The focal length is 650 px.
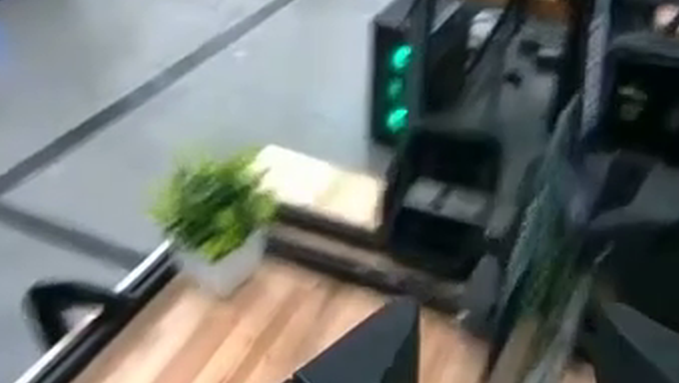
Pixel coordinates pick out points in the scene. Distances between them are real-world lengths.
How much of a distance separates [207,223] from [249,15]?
2.825 m

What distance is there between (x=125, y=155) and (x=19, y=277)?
0.601m

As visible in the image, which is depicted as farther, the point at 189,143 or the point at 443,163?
the point at 189,143

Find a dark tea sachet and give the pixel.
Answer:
(527, 305)

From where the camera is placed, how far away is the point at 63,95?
2.749 metres

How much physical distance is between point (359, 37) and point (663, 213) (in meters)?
3.073

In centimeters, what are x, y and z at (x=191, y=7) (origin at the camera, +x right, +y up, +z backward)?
(-70.0, 89.8, -340.3)

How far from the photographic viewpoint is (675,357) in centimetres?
7.6

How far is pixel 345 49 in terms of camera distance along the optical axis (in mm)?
3076

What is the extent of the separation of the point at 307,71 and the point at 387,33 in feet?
2.624

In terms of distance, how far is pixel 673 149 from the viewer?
0.249 metres

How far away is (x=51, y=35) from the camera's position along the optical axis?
3.147 m

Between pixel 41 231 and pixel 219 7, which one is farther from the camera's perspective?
pixel 219 7

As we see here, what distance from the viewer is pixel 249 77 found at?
9.381ft

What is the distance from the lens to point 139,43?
309.4cm

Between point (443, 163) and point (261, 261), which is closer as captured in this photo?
point (443, 163)

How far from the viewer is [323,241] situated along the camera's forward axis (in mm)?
771

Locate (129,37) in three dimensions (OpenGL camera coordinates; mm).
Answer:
(-912, 684, -3146)
